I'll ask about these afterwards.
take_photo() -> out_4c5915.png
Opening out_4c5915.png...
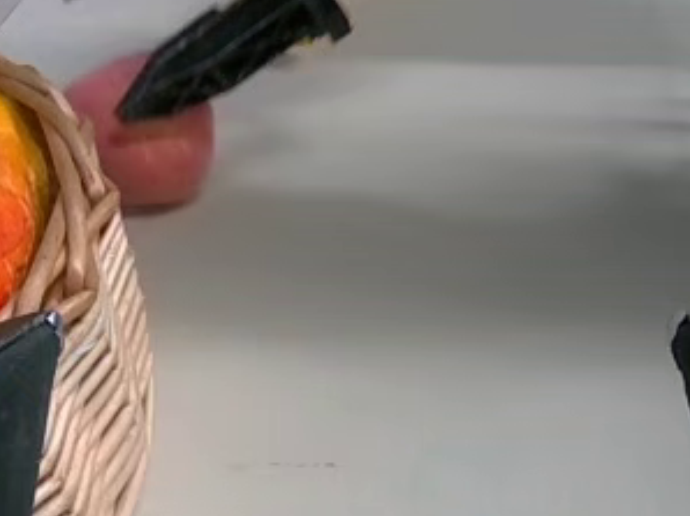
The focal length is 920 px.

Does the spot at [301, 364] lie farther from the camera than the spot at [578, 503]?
Yes.
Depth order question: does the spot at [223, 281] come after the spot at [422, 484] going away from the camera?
Yes.
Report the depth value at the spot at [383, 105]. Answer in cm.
Around 40.8 cm.
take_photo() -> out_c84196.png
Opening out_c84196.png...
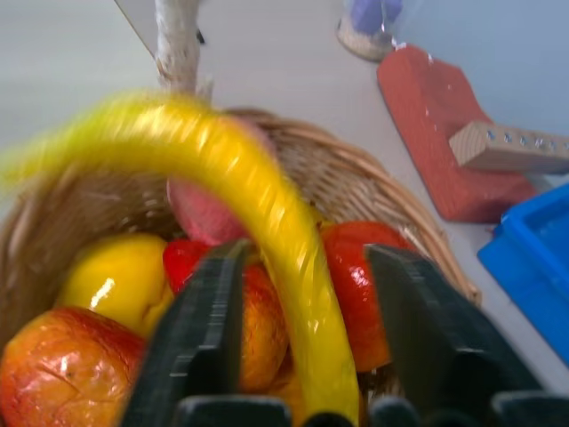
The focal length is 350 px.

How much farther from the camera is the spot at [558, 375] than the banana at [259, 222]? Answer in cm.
Around 16.5 cm.
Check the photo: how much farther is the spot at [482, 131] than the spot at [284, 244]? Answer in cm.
Around 22.7 cm.
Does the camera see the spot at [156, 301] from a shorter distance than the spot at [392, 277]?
No.
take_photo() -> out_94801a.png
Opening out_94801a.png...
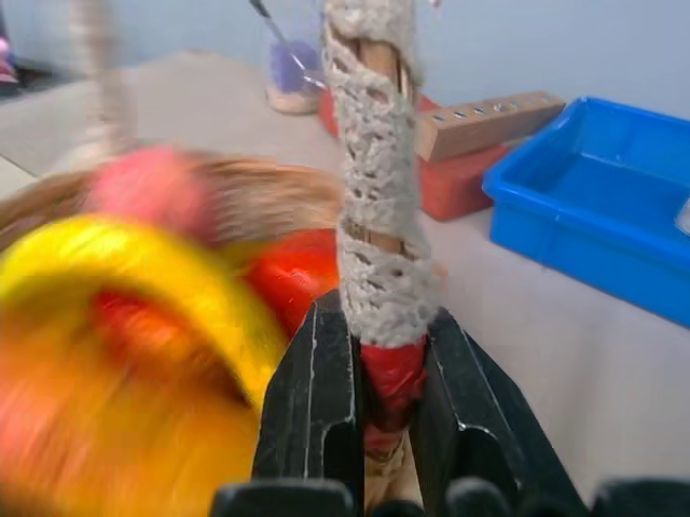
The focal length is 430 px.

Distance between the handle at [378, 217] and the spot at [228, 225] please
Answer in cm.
Around 16.4 cm.
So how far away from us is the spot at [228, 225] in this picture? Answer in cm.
Around 21.3 cm.
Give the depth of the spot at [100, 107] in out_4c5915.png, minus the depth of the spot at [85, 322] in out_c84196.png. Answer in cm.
21.9 cm.
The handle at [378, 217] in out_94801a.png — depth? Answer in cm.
Around 6.2 cm.
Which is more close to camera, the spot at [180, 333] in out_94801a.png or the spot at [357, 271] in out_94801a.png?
The spot at [357, 271] in out_94801a.png.
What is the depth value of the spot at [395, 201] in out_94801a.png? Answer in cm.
Around 6.1 cm.
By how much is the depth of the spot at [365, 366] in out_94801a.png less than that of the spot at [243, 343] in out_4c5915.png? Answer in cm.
24.0 cm.
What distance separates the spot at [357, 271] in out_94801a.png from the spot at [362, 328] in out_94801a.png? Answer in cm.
Around 1.0 cm.
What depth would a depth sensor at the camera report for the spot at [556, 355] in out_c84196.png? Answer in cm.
Around 29.3 cm.
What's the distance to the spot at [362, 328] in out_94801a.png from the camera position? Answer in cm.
Around 6.7 cm.
